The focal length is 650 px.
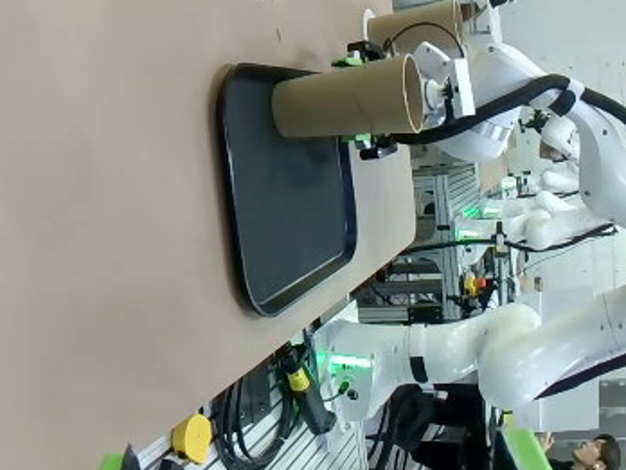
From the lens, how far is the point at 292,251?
0.757m

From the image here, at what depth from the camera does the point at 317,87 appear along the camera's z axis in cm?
69.5

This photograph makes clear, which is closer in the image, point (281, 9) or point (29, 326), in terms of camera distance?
point (29, 326)

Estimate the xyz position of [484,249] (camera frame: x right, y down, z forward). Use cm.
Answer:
(78.9, 6.7, 293.3)

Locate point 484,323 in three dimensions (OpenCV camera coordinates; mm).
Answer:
(304, 157, 1124)

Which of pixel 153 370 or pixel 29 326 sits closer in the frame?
pixel 29 326

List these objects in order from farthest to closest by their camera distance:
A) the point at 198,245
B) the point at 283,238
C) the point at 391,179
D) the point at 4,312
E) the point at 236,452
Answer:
the point at 391,179
the point at 236,452
the point at 283,238
the point at 198,245
the point at 4,312

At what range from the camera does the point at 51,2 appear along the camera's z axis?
1.347 ft

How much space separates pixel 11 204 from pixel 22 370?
105 mm

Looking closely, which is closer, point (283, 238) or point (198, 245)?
point (198, 245)

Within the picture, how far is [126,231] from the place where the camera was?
0.488 metres

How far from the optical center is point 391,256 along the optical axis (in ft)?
3.723

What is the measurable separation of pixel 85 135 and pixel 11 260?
0.371 ft

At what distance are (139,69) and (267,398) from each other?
1.987 feet

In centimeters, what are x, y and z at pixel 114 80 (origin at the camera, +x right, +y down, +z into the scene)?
(-15.3, -11.9, 47.8)

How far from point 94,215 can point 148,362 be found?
129 mm

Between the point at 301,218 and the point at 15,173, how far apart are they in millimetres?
434

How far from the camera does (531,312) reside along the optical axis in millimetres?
1101

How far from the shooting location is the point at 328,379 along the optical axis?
113.9 centimetres

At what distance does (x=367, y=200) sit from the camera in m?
1.026

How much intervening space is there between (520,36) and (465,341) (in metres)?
4.968

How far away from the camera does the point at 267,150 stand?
70.8cm

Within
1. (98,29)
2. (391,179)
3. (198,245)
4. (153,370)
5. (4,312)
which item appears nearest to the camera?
(4,312)
